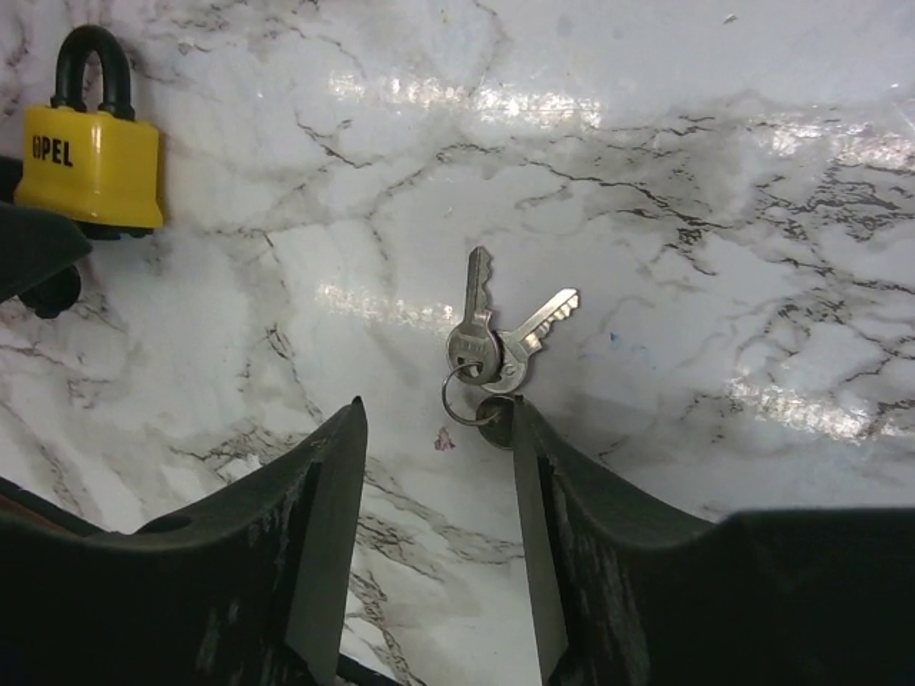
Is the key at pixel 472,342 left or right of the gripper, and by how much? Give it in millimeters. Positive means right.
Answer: +10
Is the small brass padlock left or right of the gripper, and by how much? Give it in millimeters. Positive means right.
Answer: -110
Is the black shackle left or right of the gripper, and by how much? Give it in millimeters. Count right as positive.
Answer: -114
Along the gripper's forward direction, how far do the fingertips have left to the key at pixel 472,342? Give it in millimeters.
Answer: 30
